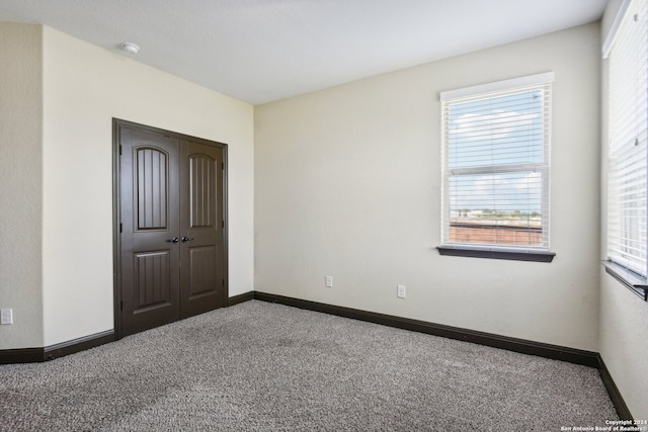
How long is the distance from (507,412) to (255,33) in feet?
10.5

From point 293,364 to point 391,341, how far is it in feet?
3.22

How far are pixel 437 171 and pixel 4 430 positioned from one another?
351cm

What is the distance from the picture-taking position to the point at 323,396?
7.14 feet

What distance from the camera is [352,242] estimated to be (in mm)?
3834

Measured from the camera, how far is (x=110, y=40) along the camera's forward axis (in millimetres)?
2918

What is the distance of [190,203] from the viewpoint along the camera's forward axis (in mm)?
3830

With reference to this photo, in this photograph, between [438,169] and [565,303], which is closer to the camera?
[565,303]

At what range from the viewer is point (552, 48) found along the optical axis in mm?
2738

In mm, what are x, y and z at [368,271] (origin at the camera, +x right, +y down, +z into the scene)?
(481, 608, 3730)

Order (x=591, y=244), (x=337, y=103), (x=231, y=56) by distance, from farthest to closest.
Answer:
1. (x=337, y=103)
2. (x=231, y=56)
3. (x=591, y=244)

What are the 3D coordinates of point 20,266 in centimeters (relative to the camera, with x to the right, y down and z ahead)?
(-238, 40, 269)

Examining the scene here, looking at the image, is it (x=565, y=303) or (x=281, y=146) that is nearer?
(x=565, y=303)

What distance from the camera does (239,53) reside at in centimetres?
313

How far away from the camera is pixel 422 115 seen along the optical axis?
11.0 ft

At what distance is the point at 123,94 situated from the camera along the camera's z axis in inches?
127

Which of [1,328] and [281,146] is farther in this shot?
[281,146]

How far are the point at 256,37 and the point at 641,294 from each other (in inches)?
120

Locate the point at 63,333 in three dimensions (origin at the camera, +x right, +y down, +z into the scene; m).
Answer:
(-2.15, 0.97, 2.82)

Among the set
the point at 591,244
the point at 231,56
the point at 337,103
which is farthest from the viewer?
the point at 337,103

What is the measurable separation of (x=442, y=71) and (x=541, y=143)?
110 centimetres

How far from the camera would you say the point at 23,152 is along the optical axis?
267 centimetres

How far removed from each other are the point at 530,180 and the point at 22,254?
4.12m
